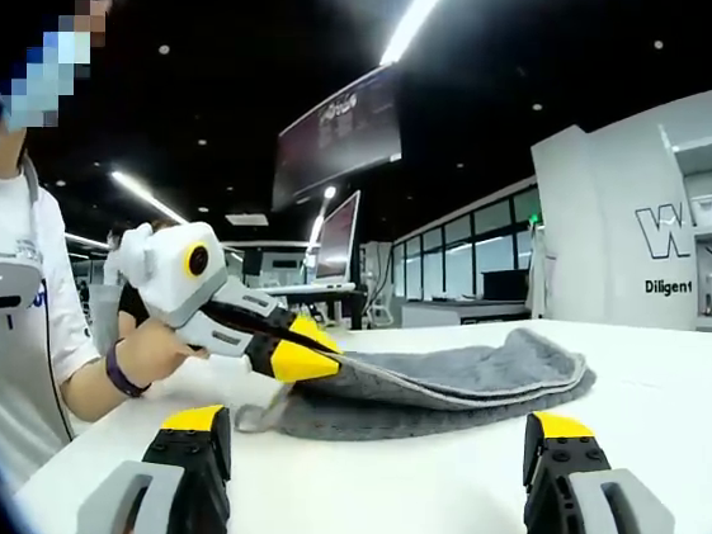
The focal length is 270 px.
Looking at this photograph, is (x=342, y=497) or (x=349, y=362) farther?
(x=349, y=362)

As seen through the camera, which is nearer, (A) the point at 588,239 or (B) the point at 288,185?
(B) the point at 288,185

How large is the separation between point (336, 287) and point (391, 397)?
466mm

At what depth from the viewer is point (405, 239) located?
5.705m

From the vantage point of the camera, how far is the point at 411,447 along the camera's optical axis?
0.515ft

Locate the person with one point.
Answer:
(8, 306)

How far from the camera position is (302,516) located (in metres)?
0.086

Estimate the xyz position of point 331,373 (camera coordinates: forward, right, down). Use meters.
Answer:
(0.182, -0.018, 0.076)

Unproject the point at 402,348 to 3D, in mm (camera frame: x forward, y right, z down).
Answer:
(523, 95, 165)

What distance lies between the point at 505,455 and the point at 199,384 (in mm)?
327

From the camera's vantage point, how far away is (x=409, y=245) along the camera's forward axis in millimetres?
5667

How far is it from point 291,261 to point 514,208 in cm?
466.9

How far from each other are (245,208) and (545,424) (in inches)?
213.96

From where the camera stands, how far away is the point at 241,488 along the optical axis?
0.102 metres

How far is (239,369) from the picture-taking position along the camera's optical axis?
0.349 metres

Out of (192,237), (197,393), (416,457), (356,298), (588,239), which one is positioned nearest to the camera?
(416,457)

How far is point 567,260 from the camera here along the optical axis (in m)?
2.021

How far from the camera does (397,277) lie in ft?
18.841
